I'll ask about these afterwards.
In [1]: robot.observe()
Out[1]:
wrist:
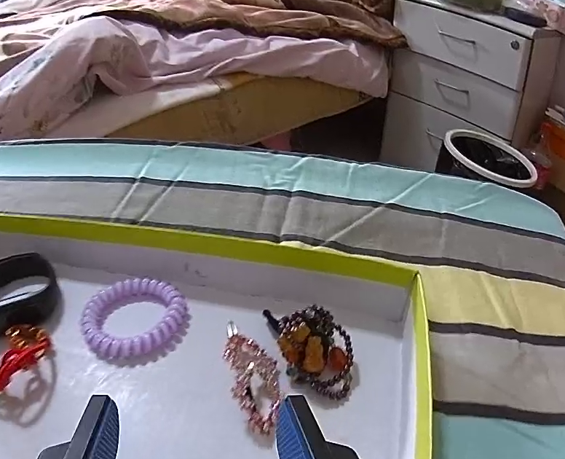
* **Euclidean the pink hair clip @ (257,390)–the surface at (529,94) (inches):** 46.3
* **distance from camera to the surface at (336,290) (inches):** 8.9
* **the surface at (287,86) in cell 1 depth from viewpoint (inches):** 40.1
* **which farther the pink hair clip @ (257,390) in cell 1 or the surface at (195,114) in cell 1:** surface at (195,114) in cell 1
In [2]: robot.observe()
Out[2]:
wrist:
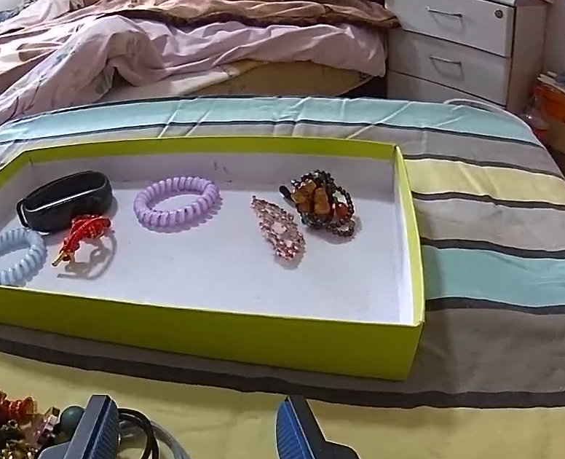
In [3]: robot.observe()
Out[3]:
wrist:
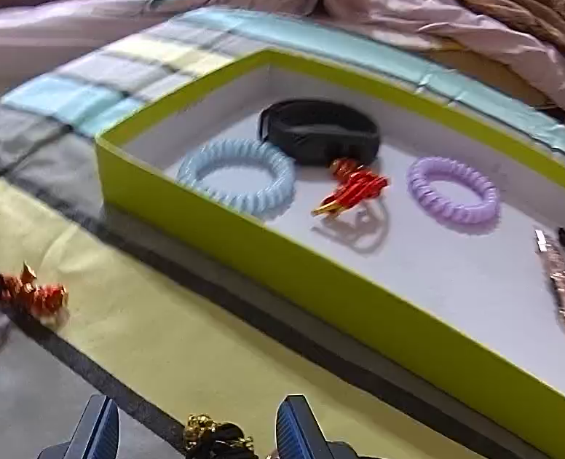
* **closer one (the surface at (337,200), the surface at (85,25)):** surface at (337,200)
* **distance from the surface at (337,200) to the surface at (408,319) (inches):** 2.8
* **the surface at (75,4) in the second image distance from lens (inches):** 92.9
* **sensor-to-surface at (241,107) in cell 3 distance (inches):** 10.6
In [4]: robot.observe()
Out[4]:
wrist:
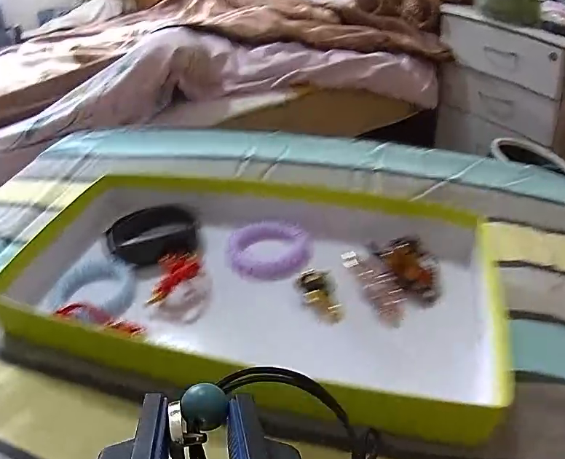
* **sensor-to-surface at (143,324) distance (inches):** 9.4
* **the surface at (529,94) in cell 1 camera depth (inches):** 40.7
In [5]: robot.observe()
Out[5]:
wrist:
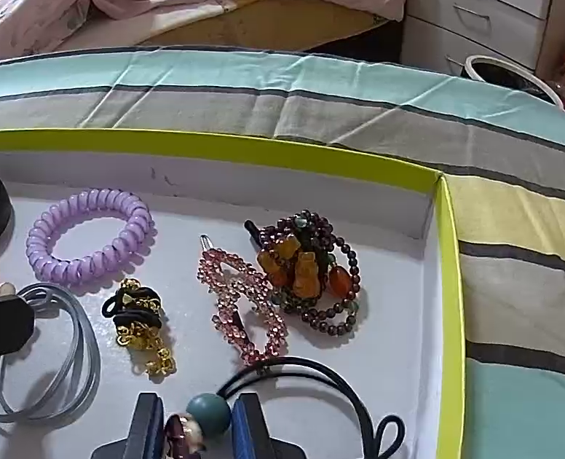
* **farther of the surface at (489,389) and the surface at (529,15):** surface at (529,15)
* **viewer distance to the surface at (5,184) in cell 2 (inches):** 11.5
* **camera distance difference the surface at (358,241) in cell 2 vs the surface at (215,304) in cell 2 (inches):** 1.4
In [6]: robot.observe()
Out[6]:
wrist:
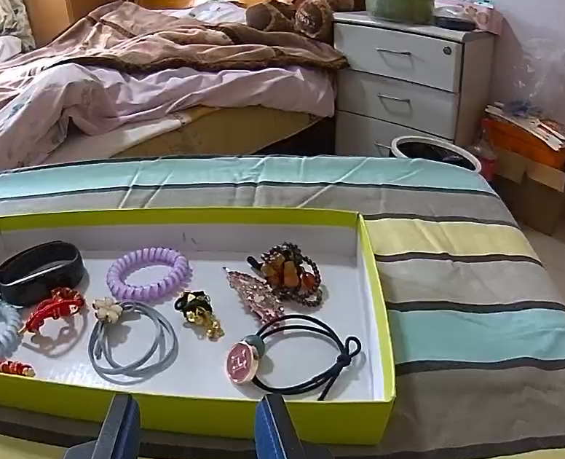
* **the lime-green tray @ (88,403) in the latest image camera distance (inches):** 6.9
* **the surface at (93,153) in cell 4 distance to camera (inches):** 17.6
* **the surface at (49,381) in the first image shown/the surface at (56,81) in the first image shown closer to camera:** surface at (49,381) in the first image shown
